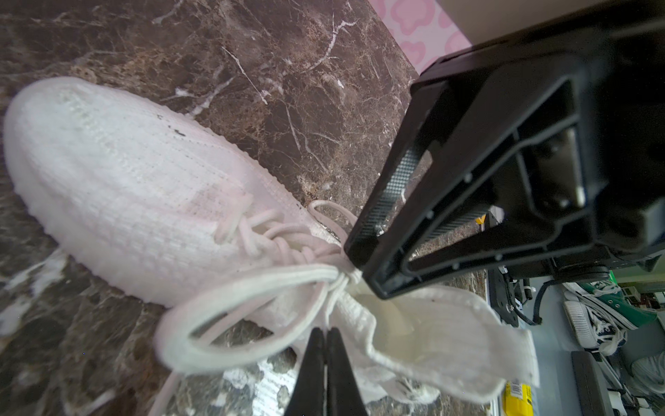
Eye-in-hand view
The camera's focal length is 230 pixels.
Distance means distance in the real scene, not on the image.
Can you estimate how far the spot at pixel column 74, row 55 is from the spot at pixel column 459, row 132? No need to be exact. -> The actual distance between the spot at pixel column 459, row 132 and the spot at pixel column 74, row 55 is close to 20 cm.
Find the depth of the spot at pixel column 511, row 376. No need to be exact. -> The camera sees the spot at pixel column 511, row 376 at a depth of 10 cm.
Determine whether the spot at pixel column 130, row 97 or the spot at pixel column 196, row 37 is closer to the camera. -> Comparing the spot at pixel column 130, row 97 and the spot at pixel column 196, row 37, the smaller distance from the camera belongs to the spot at pixel column 130, row 97.
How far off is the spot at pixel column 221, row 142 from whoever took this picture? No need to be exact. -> The camera is separated from the spot at pixel column 221, row 142 by 14 cm.
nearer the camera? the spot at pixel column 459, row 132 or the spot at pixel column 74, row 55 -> Of the spot at pixel column 459, row 132 and the spot at pixel column 74, row 55, the one in front from the camera's view is the spot at pixel column 459, row 132.
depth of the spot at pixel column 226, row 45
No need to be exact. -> Along the camera's viewing axis, the spot at pixel column 226, row 45 is 20 cm out.
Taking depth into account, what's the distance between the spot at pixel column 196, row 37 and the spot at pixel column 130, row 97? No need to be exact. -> The distance from the spot at pixel column 196, row 37 to the spot at pixel column 130, row 97 is 10 cm.
